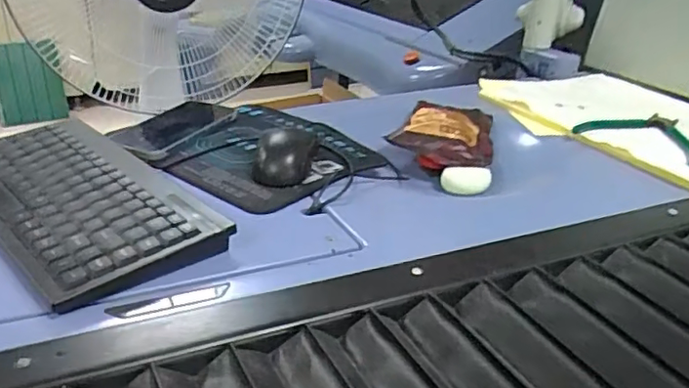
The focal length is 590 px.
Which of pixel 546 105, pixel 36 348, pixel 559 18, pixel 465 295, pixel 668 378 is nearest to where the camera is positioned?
pixel 36 348

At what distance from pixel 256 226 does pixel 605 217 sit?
31.4 cm

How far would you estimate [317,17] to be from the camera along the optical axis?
1896 millimetres

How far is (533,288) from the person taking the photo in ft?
1.497

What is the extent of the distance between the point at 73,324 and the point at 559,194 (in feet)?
1.471

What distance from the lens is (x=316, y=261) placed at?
17.95 inches

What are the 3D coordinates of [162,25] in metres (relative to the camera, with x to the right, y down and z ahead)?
(-0.332, -0.305, 1.070)

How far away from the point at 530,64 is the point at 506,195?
408 millimetres

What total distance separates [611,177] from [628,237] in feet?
0.345

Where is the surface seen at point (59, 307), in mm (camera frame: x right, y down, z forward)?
(-184, 73, 362)

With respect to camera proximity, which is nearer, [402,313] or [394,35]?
[402,313]

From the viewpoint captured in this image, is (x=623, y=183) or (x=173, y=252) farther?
(x=623, y=183)

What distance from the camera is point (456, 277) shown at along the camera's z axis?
0.459 metres

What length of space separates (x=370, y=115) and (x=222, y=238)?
41.3cm

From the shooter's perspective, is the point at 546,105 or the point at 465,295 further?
the point at 546,105

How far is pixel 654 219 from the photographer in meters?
0.568

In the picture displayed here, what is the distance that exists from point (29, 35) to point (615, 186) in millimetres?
855

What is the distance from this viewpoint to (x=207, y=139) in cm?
64.5

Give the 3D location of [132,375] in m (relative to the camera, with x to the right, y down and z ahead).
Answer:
(-0.125, 0.107, 0.334)

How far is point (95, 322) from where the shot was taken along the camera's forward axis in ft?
1.201

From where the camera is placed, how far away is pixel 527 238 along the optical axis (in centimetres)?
51.6

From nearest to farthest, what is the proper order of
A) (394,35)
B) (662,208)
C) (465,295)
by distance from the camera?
(465,295), (662,208), (394,35)

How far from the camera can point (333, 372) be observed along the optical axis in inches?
13.76
